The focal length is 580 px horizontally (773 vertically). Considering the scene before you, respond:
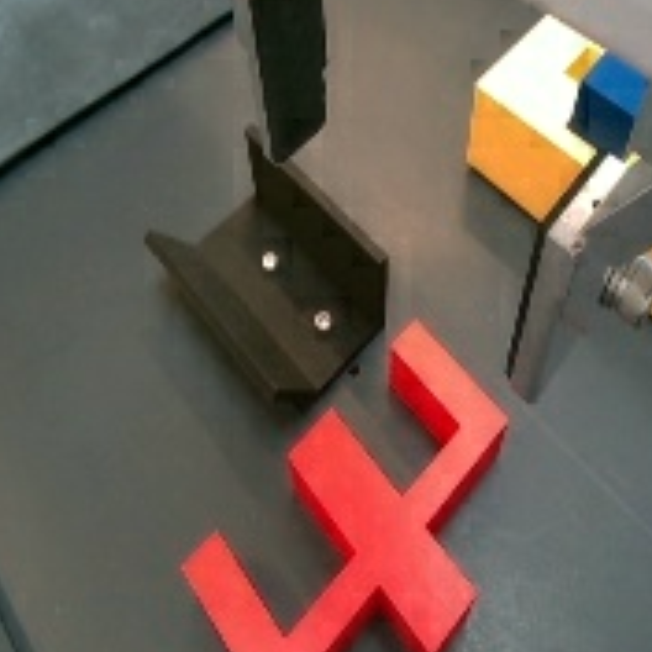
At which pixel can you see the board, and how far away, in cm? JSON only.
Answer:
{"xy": [539, 124], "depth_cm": 35.1}

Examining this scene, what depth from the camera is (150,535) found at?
1.012 feet

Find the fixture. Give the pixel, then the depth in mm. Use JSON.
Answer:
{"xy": [279, 283], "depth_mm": 369}

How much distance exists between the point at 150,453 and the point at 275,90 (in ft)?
0.703

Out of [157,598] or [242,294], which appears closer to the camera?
[157,598]

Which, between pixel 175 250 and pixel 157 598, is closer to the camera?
pixel 157 598

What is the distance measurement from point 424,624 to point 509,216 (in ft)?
0.742

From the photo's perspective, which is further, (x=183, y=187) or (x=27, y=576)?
(x=183, y=187)

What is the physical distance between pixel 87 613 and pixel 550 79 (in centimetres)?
35.8

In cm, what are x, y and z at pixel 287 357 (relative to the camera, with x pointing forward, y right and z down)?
(34.1, -2.2, 1.4)

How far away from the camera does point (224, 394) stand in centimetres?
34.4

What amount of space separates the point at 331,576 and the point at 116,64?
1.123ft

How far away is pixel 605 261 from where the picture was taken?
10.6 cm

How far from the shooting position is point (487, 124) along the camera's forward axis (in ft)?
1.249

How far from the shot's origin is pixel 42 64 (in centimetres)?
44.2

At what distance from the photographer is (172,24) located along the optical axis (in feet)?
1.579

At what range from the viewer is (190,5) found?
0.488m

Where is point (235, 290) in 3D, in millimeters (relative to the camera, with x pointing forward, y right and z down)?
(369, -56, -16)

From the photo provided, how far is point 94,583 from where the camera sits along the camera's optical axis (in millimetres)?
299
